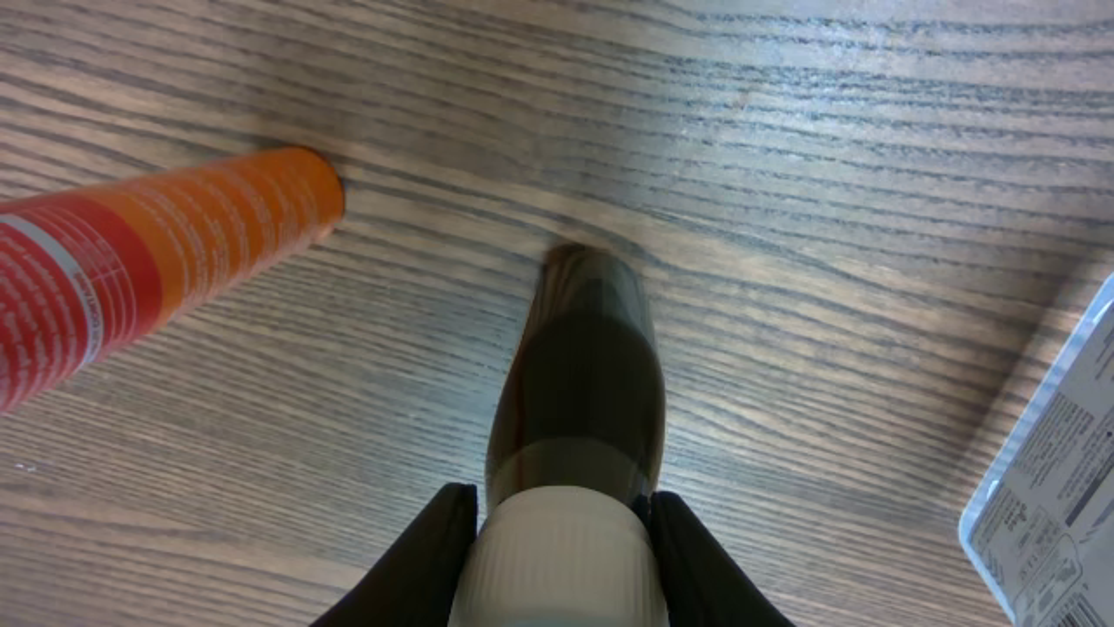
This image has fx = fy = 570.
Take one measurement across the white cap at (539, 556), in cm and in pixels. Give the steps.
Actual size: about 2.4 cm
Edge pixels: (469, 556), (653, 556)
Size in the image = 653 - 469 = 184 px
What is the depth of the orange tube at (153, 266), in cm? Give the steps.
Actual size: about 2.5 cm
Edge pixels: (109, 184), (180, 314)
Size in the image = sqrt((180 - 109)^2 + (314 - 184)^2) = 148 px
Depth = focal length * actual size / size in the image = 570 * 2.5 / 148 = 9.6 cm
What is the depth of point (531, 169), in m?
0.156
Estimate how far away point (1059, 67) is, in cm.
13.5
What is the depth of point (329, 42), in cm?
14.9
